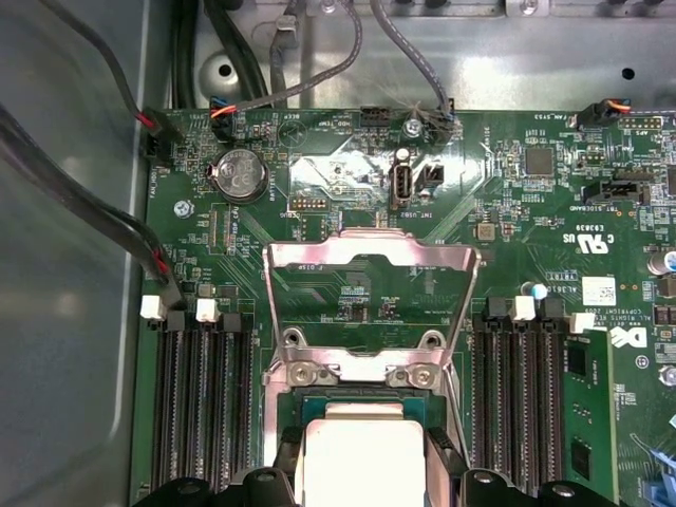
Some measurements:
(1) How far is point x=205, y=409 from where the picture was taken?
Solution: 16.3 cm
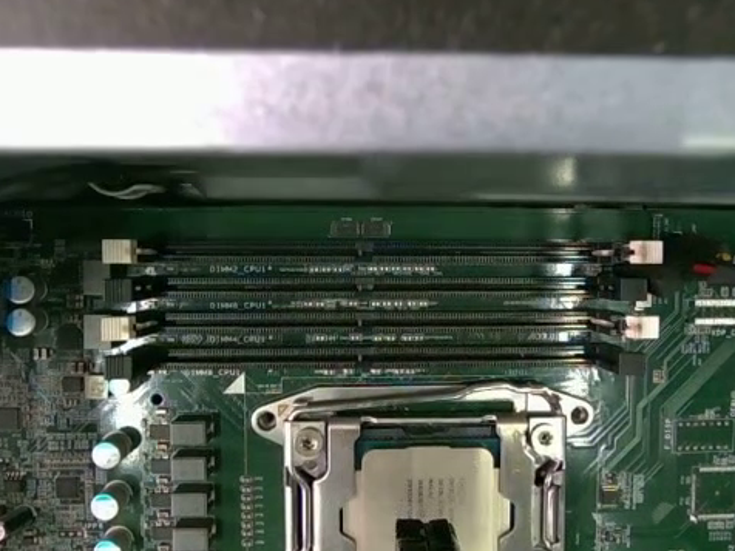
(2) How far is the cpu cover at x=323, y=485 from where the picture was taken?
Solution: 17.6 cm
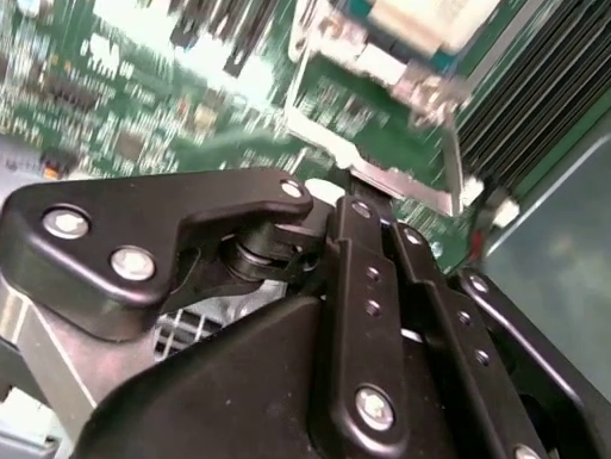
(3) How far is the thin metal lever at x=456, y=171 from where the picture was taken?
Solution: 19.1 cm
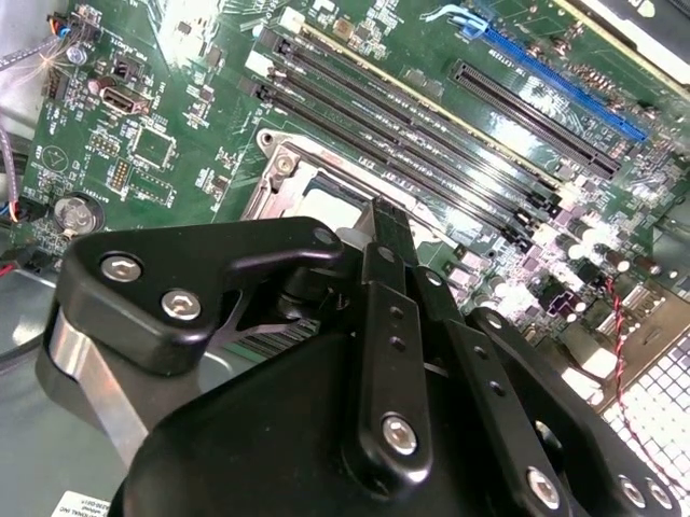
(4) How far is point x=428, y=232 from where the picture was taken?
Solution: 21.4 cm
